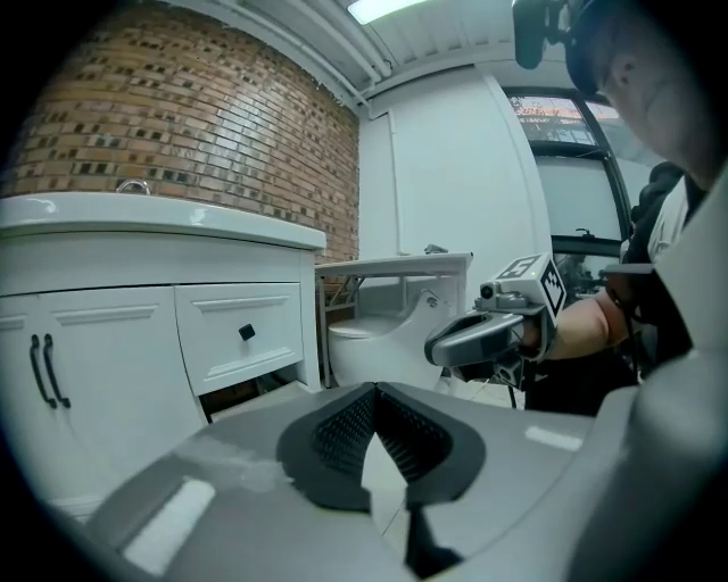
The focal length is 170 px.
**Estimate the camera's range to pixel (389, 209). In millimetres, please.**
That's 1311 mm.

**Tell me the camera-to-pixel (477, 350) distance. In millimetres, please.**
Roughly 137 mm.

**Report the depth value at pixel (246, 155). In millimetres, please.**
It's about 608 mm away.

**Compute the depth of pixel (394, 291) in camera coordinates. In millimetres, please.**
About 1292 mm.

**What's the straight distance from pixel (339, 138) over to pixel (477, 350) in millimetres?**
That's roughly 1743 mm.

